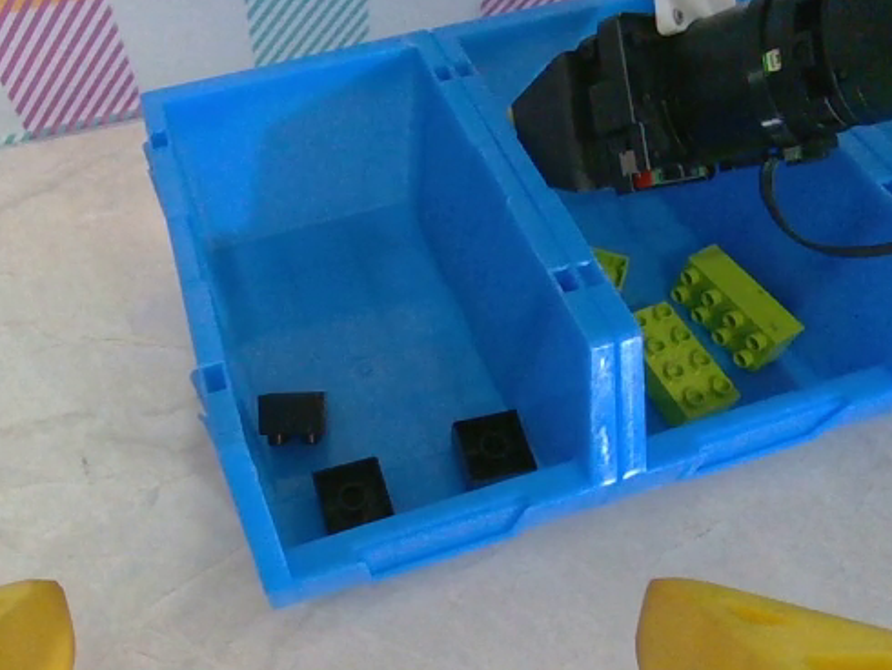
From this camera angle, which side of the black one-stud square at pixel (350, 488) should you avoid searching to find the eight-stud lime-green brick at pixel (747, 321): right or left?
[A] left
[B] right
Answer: A
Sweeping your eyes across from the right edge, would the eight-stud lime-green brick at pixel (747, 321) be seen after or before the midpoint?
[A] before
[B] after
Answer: A
